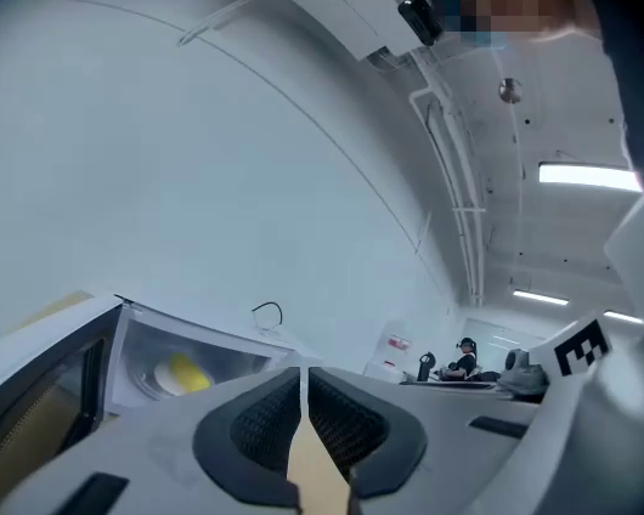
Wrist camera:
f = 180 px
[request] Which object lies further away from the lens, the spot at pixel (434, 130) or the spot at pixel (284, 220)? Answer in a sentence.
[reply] Between the spot at pixel (434, 130) and the spot at pixel (284, 220), the one lying at greater depth is the spot at pixel (434, 130).
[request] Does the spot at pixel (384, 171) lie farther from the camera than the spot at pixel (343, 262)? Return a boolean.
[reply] true
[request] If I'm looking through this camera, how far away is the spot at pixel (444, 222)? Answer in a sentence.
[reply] The depth of the spot at pixel (444, 222) is 8.2 feet.
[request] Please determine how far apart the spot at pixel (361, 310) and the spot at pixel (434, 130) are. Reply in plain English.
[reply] Straight-line distance, the spot at pixel (361, 310) to the spot at pixel (434, 130): 5.0 feet.
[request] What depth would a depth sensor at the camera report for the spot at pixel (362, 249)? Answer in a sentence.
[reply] The distance between the lens and the spot at pixel (362, 249) is 4.3 feet.
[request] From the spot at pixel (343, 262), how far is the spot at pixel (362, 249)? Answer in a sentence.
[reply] Taking depth into account, the spot at pixel (343, 262) and the spot at pixel (362, 249) are 0.7 feet apart.
